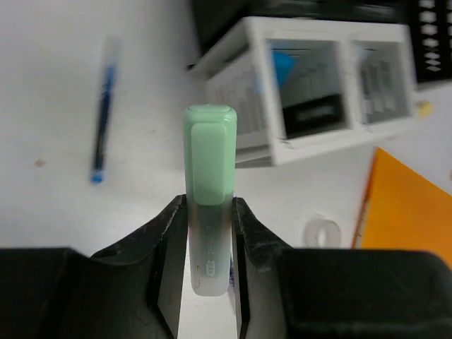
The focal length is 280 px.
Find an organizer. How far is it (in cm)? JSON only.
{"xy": [344, 97], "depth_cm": 24.4}
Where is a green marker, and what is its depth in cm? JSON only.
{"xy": [209, 123], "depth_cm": 12.1}
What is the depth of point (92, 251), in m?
0.27
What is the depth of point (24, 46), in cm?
25.1
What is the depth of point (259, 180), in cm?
36.5
